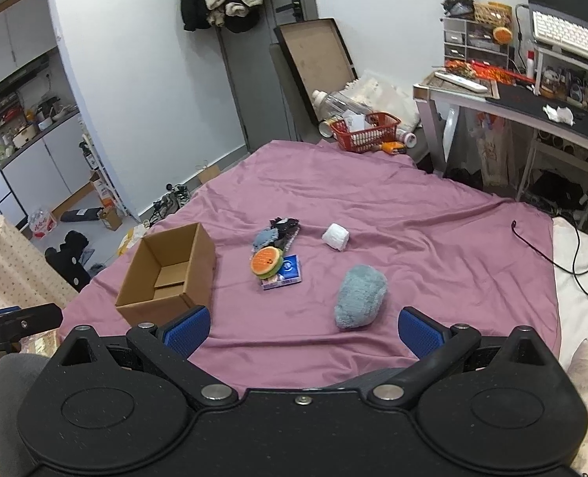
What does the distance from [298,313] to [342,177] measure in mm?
400

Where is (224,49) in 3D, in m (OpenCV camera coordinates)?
(-0.442, -1.170, 1.505)

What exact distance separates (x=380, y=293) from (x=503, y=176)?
2.464 feet

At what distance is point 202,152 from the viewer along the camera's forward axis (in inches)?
68.56

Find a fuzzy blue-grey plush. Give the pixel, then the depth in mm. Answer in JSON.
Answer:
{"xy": [361, 295], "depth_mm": 395}

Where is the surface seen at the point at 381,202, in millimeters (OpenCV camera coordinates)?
(192, -79, 623)

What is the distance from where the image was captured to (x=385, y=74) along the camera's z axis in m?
1.035

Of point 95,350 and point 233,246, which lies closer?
point 95,350

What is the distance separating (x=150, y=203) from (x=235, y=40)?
3.583ft

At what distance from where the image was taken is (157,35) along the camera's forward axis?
1.174 metres

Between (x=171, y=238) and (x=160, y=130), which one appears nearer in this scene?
(x=171, y=238)

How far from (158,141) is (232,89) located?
59.9cm

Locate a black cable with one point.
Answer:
(546, 257)

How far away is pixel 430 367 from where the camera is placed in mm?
64

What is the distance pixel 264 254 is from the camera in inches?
19.97

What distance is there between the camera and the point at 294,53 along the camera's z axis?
34.93 inches

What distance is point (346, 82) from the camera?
110.5 cm

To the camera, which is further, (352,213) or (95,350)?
(352,213)

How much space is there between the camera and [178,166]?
5.413 ft
